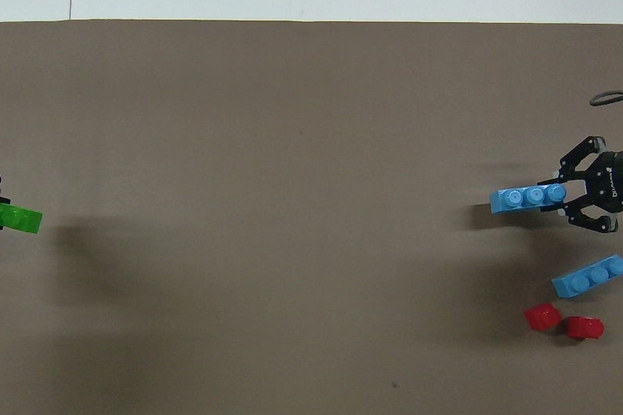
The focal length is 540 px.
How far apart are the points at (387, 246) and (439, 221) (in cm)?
9.4
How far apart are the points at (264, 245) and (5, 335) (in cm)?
42.5
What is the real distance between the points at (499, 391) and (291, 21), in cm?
68.3
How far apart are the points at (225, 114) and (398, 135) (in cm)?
28.4
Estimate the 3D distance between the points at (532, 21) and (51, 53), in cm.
80.1
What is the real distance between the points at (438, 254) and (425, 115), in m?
0.23
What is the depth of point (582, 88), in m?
0.89
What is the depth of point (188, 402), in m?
0.83
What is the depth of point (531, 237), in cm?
85.4
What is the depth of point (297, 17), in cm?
90.1
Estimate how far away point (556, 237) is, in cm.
85.4
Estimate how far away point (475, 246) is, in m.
0.86
